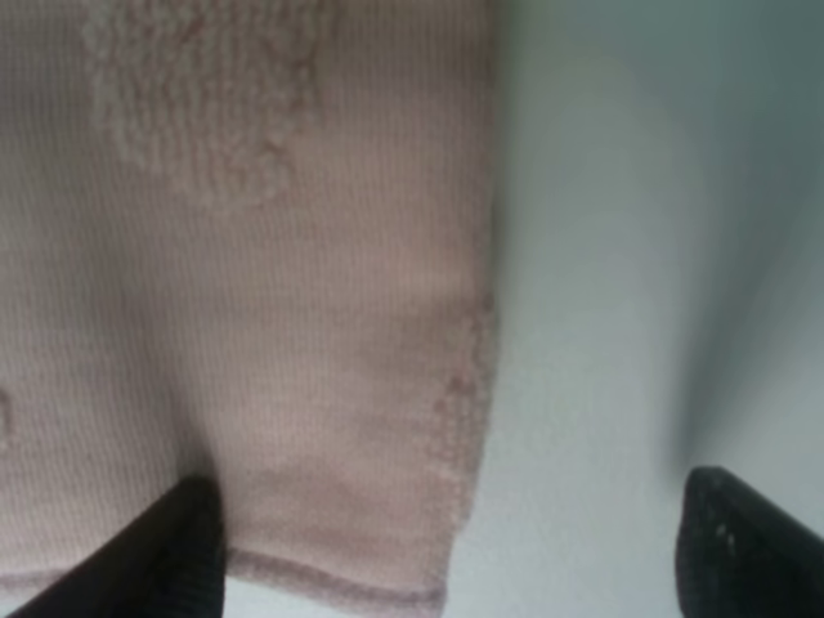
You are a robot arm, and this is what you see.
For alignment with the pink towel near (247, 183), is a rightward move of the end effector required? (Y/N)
N

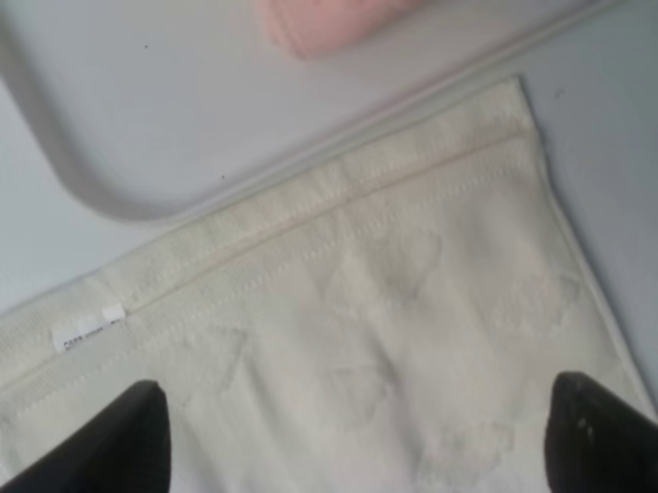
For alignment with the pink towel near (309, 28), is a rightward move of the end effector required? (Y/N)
N

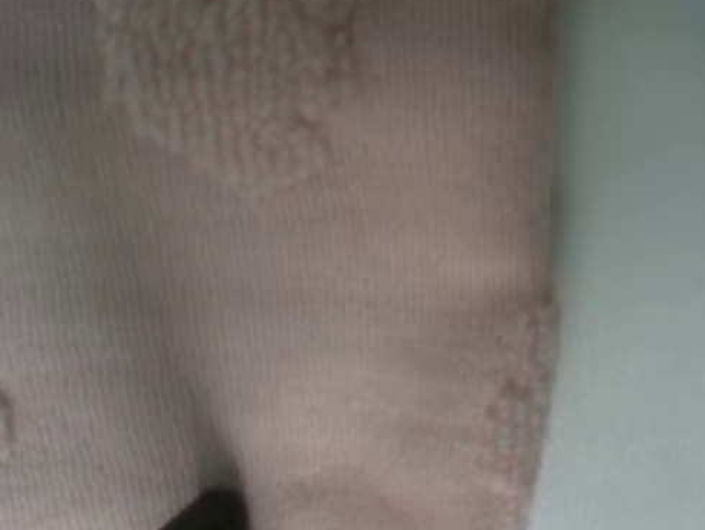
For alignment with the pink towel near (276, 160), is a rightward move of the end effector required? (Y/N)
N

